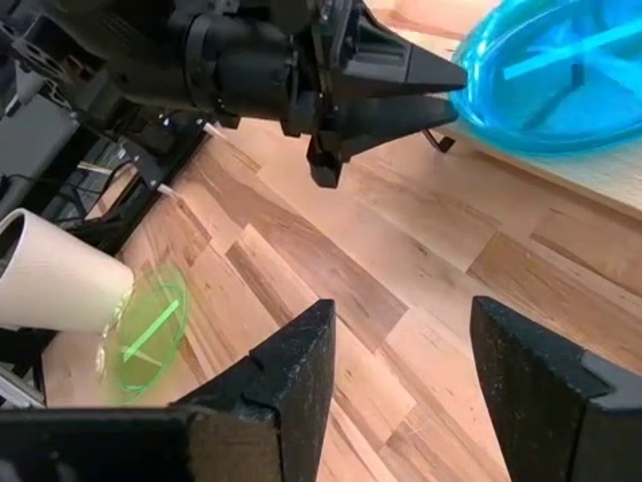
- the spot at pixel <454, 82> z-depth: 22.9 cm
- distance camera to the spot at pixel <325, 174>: 31.4 cm
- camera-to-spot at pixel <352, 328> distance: 34.0 cm
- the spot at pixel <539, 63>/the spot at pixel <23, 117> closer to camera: the spot at pixel <539, 63>
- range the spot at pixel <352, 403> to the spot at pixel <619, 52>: 28.3 cm
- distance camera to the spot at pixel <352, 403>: 31.3 cm
